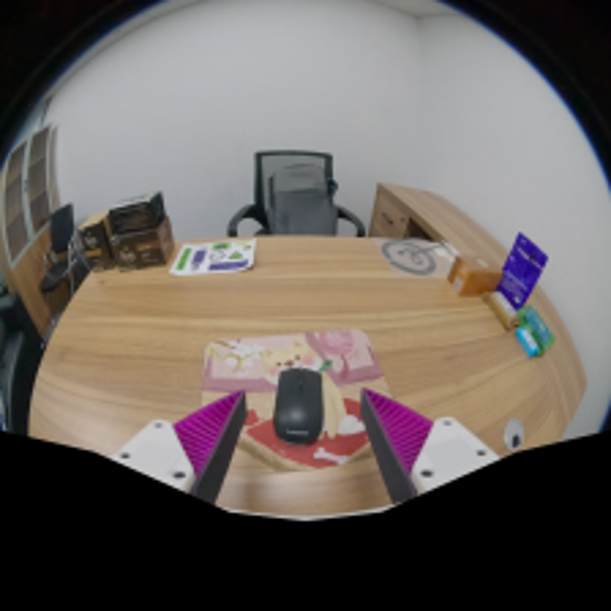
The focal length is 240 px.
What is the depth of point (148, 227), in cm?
43.0
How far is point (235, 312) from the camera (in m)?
0.404
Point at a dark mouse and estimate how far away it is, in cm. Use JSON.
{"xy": [298, 415], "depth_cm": 24.4}
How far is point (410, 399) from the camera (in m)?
0.303
